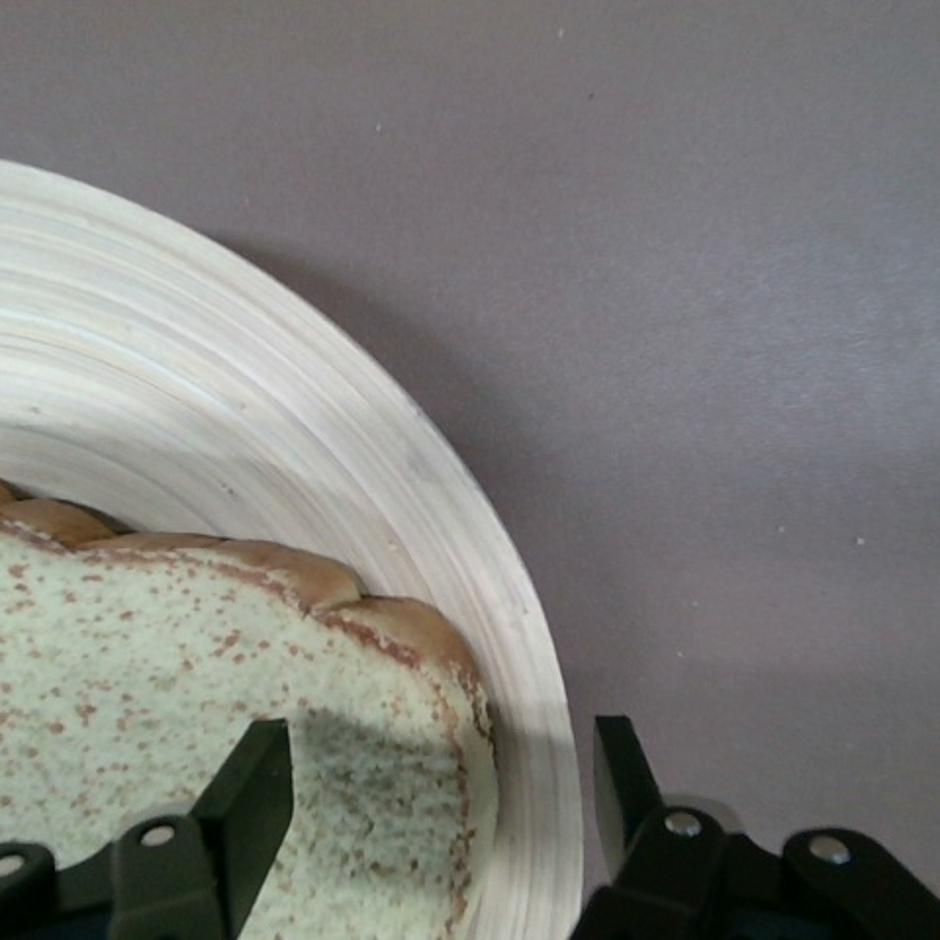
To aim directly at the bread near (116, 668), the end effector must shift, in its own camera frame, up.
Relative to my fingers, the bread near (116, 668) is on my left.
